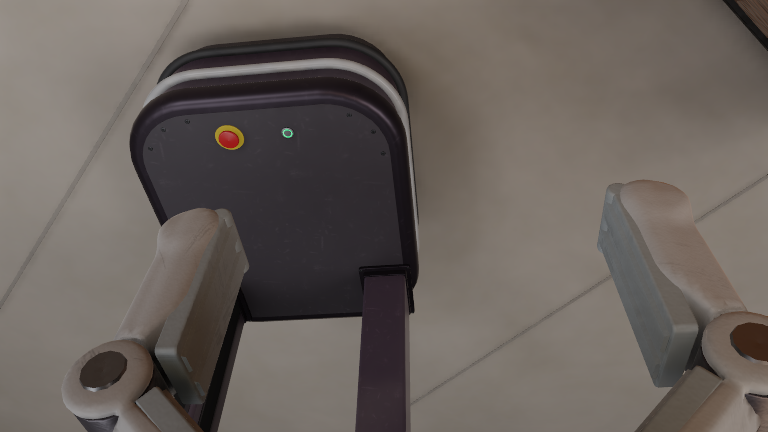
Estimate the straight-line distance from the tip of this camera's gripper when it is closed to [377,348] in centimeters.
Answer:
97.5

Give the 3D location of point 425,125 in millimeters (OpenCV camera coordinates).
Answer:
(89, -193, 1309)

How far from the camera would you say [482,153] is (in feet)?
4.439

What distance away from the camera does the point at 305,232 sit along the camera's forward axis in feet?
3.779

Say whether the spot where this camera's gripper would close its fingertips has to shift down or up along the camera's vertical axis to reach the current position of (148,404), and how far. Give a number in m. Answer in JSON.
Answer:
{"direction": "down", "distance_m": 0.025}

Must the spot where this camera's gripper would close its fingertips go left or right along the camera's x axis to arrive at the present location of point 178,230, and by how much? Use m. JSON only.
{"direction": "left", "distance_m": 0.044}

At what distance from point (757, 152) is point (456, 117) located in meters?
0.667

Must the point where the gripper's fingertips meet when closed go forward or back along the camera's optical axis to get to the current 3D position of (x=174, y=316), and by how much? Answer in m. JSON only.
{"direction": "back", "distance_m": 0.022}

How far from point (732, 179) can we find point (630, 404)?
91.8 cm

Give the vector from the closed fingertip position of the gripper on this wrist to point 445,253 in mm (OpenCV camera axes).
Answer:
(150, 94, 1437)

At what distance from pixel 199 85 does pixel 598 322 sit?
49.52 inches

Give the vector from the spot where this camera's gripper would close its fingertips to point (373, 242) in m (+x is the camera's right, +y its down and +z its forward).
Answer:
(-0.026, 0.049, 1.045)

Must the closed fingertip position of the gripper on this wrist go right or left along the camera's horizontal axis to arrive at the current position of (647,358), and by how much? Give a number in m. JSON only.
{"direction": "right", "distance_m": 0.035}

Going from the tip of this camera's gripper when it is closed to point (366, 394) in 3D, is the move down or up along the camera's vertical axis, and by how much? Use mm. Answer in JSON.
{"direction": "down", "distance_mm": 290}

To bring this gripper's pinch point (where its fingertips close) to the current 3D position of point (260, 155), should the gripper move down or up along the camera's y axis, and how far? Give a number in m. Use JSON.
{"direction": "up", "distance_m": 0.104}

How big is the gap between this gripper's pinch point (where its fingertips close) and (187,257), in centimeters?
4.3

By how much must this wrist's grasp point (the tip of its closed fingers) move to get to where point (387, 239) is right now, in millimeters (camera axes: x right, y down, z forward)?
(0, 43, 1039)

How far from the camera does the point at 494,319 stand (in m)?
1.722

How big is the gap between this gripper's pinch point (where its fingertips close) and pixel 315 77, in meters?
0.895

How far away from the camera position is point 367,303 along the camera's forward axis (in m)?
1.148
